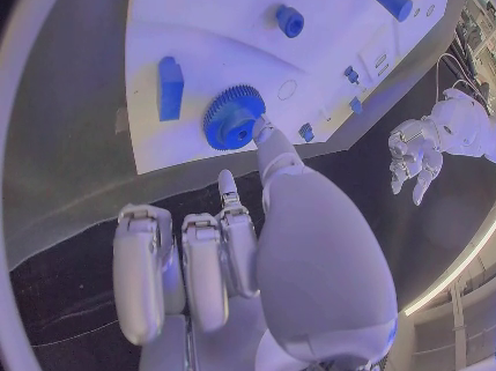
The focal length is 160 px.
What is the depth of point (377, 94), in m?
0.310
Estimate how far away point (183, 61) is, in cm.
7.5
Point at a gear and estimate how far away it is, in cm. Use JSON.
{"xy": [235, 116], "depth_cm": 12.2}
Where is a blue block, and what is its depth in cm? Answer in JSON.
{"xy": [170, 88], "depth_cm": 6.2}
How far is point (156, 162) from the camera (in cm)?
12.8
